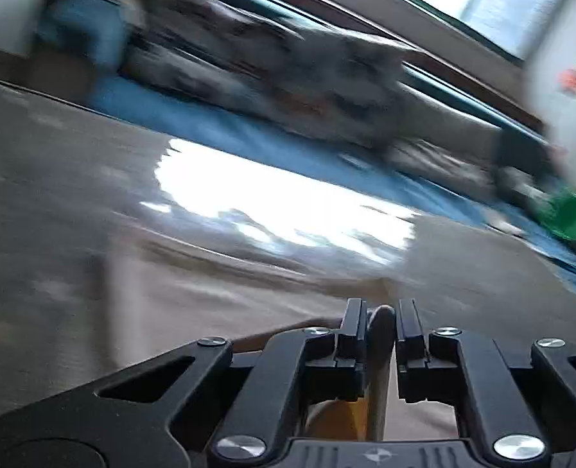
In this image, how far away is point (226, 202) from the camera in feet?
1.673

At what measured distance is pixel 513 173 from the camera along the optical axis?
7.670ft

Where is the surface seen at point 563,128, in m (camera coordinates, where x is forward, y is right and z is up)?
(2.657, 1.743, 0.666)

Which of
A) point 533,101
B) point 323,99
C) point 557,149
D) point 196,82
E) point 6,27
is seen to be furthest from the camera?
point 533,101

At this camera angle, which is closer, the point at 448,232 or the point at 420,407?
the point at 420,407

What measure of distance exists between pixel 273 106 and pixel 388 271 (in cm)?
134.3

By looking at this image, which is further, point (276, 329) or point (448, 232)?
point (448, 232)

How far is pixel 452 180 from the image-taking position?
2029 mm

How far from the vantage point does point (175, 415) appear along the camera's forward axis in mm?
75

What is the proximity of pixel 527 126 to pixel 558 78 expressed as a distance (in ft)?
1.503

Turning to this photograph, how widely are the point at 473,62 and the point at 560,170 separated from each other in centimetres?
93.7

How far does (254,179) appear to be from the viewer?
1.897 ft

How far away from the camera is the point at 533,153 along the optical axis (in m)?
2.487

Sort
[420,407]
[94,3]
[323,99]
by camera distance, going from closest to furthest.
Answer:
[420,407] → [94,3] → [323,99]

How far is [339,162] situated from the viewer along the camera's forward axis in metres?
1.741

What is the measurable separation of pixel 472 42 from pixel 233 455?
10.701ft

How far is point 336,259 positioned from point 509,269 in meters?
0.344

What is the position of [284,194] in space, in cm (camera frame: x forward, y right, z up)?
(58.1, -0.5, 4.8)

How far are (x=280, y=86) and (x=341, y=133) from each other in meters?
0.326

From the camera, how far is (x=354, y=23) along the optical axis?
2244mm

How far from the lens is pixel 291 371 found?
0.297 ft

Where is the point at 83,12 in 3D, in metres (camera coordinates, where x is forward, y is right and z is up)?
(1.193, -0.617, 0.608)

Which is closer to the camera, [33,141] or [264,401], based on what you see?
[264,401]
